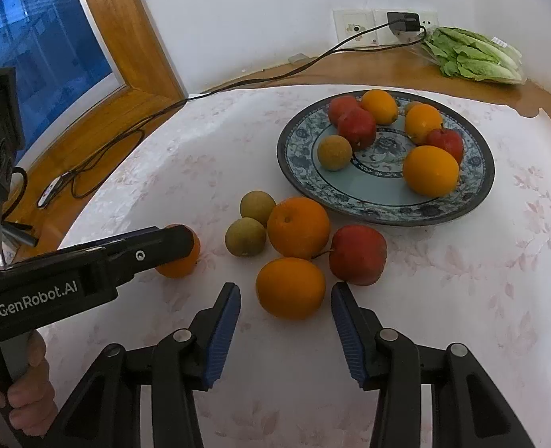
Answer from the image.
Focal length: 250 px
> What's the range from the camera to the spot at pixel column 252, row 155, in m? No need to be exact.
I'd estimate 0.22 metres.
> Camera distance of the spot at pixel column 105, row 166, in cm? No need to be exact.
The camera is 35 centimetres from the spot at pixel column 105, row 166.
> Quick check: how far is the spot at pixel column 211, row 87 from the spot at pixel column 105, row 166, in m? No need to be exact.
Estimated: 0.26 metres.
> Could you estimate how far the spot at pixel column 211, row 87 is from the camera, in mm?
The camera is 432 millimetres from the spot at pixel column 211, row 87.
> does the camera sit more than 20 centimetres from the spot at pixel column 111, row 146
Yes
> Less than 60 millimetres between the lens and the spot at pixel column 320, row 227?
No
